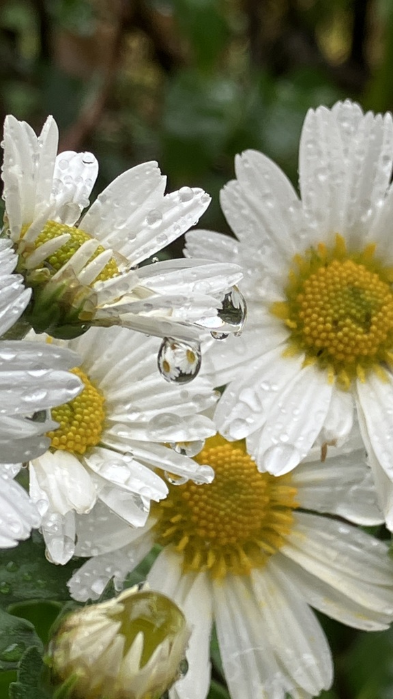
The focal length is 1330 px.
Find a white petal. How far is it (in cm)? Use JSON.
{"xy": [322, 173], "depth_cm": 15.2}
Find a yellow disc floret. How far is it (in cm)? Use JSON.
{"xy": [226, 513], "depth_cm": 14.8}
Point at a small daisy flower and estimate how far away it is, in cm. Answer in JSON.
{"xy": [117, 437], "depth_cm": 13.2}
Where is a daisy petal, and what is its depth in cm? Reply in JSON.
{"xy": [288, 429], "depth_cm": 14.0}
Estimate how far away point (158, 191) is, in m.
0.13
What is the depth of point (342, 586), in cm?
14.2
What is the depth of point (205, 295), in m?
0.12
